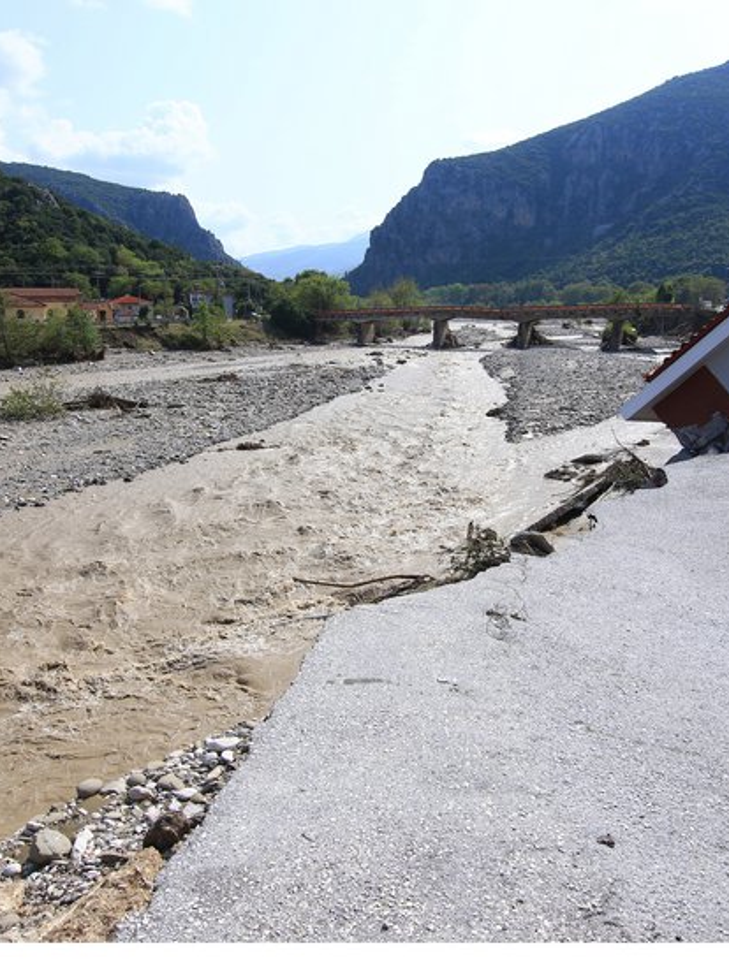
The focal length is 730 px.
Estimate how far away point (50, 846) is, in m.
4.715
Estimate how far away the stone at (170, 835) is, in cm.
428.1
